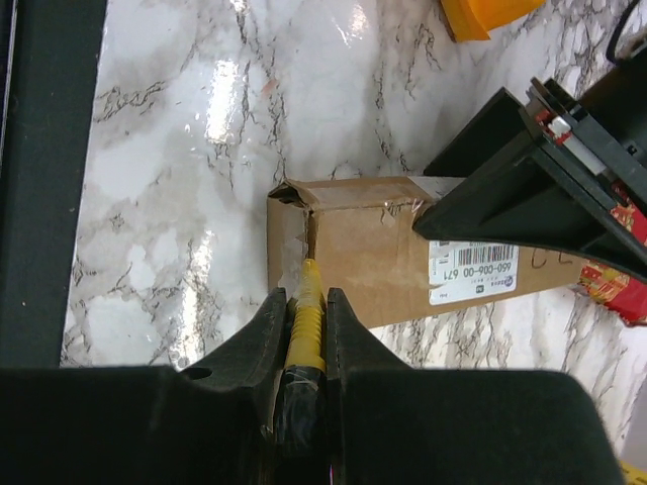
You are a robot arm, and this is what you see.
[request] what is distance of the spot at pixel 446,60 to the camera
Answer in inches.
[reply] around 11.7 inches
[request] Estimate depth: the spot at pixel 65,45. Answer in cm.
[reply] around 19.8 centimetres
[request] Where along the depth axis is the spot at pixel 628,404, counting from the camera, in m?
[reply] around 0.552 metres
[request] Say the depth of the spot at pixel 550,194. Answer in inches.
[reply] around 7.5 inches
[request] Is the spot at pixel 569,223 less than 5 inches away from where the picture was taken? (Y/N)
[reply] N
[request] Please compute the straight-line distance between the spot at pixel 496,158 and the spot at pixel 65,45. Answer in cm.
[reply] around 22.5 centimetres
